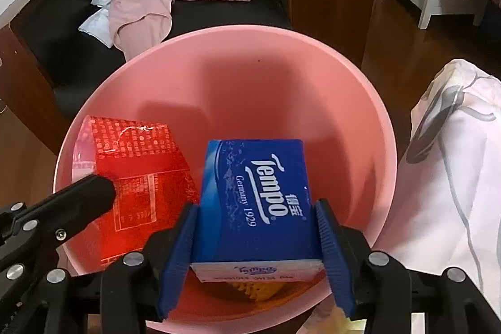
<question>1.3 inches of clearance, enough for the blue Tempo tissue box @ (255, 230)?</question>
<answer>no</answer>
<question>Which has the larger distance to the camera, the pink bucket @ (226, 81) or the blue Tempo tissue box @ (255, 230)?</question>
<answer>the pink bucket</answer>
